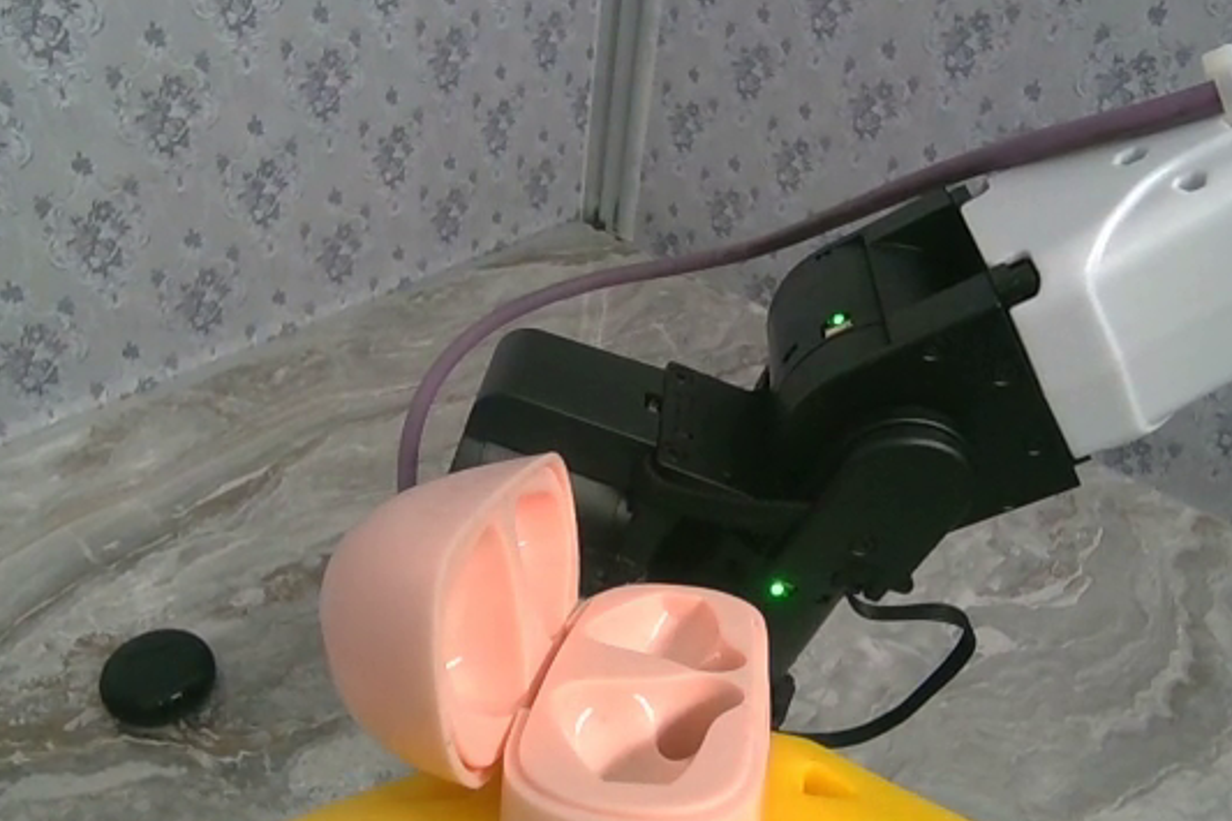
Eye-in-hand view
Question: Suppose I mirror this picture across its vertical axis. Would the black round puck then appear on the right or left?
Answer: right

Question: To move the black round puck farther from the frame's centre, would a left or right pan of the camera help?
Answer: right

